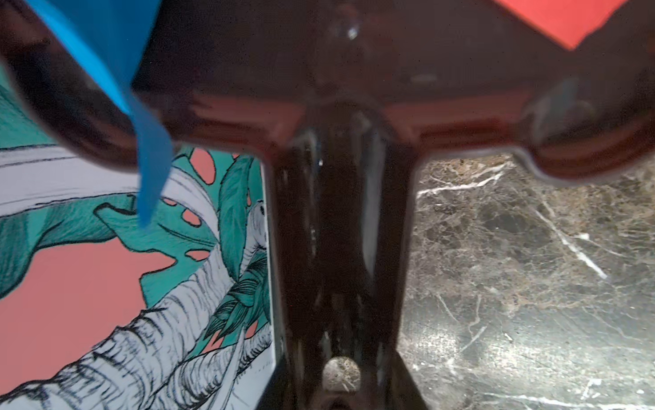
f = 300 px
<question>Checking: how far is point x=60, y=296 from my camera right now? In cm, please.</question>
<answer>about 25.5 centimeters</answer>
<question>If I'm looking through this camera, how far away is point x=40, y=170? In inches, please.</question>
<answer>about 9.5 inches</answer>
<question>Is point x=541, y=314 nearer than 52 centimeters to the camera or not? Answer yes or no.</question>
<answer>yes</answer>
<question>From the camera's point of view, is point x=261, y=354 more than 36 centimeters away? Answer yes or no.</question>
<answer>yes</answer>
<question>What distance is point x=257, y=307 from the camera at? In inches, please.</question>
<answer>about 19.2 inches</answer>
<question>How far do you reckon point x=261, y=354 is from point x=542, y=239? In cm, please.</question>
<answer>about 43.4 centimeters</answer>
